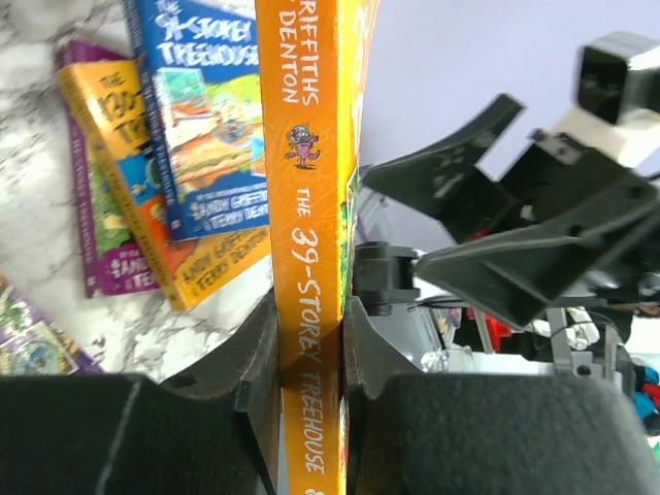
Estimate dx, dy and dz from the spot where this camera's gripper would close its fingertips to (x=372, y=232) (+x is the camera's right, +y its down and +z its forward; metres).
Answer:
(0.080, -0.056, 0.606)

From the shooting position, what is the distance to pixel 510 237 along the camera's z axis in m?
0.208

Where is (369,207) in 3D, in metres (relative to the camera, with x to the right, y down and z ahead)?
(0.068, -0.084, 0.759)

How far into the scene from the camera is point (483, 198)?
285mm

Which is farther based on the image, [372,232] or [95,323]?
[372,232]

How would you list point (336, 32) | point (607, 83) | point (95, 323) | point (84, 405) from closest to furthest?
point (84, 405) < point (336, 32) < point (607, 83) < point (95, 323)

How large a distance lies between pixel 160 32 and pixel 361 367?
330 millimetres

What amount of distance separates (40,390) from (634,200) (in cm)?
24.0

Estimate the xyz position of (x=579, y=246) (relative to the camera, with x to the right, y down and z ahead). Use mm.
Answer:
(129, -3, 210)

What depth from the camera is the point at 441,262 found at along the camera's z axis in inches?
8.03

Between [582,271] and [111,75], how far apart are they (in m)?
0.341

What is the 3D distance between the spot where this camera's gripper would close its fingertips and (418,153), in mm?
170

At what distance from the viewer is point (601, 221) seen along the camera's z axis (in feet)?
0.655

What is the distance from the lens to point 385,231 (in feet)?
2.640

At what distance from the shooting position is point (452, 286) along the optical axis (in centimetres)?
21.4

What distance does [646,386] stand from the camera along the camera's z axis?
2.250 metres

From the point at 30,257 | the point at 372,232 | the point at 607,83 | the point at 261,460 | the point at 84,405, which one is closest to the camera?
the point at 84,405

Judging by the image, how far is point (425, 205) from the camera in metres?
0.304

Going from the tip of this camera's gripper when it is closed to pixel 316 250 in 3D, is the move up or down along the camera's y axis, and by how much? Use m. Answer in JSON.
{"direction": "up", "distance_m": 0.019}

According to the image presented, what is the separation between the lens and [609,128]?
9.55 inches

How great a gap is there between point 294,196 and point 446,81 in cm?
62.6

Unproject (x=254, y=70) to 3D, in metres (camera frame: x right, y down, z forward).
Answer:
(-0.076, -0.174, 0.385)

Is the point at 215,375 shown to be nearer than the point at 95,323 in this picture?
Yes

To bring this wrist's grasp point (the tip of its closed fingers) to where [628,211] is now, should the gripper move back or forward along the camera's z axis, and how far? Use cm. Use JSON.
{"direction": "forward", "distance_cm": 4.6}

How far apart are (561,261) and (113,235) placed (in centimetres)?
30.7

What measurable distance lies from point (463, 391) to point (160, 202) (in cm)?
33.0
